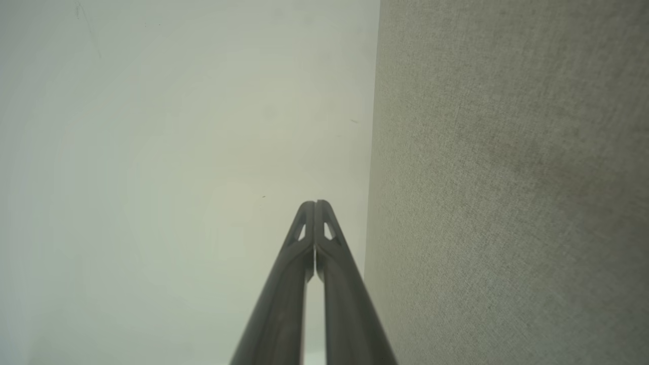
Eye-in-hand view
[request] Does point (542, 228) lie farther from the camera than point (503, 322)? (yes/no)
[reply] no
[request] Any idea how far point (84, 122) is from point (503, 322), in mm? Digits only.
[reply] 623
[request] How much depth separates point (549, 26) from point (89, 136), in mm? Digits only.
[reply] 300
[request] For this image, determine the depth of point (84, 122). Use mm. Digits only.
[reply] 403
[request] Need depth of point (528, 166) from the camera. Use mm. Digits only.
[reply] 133
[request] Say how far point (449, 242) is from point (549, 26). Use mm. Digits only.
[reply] 155
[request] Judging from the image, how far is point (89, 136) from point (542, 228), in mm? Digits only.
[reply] 612
